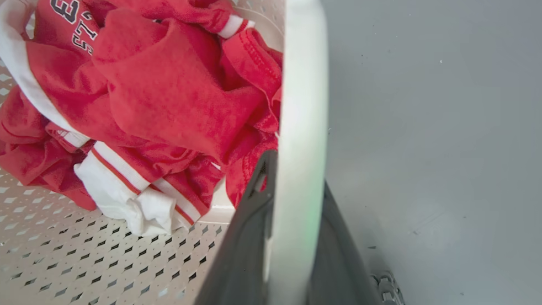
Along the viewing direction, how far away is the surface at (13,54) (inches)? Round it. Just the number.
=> 7
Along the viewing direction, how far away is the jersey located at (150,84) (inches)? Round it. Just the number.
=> 6
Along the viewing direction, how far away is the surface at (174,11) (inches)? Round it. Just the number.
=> 6
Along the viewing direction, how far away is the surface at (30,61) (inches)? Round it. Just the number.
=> 7
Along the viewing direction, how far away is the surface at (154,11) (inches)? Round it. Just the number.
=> 7
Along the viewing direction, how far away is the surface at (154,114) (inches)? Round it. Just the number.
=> 6
